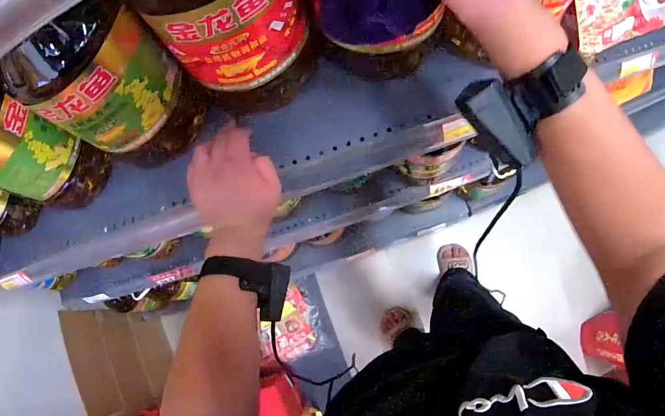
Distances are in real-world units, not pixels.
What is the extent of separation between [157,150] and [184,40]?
212mm

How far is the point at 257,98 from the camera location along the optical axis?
46.9 centimetres

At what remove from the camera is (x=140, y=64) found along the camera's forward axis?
327mm

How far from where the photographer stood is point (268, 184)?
428 mm

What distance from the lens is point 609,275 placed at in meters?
0.252

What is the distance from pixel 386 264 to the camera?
1.343 meters

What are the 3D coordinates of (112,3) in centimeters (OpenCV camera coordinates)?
(-19.2, -16.6, 26.6)

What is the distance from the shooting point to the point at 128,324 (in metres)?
1.266

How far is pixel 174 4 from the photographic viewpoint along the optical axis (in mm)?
272

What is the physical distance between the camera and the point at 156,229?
1.647 feet

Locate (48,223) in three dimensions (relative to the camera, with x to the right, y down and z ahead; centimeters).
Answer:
(-43.0, 3.6, 48.8)

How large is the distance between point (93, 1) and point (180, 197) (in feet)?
0.902

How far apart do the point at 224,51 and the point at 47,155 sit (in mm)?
248

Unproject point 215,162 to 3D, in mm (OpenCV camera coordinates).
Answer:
(-131, -48, 429)

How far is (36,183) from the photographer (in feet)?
1.217
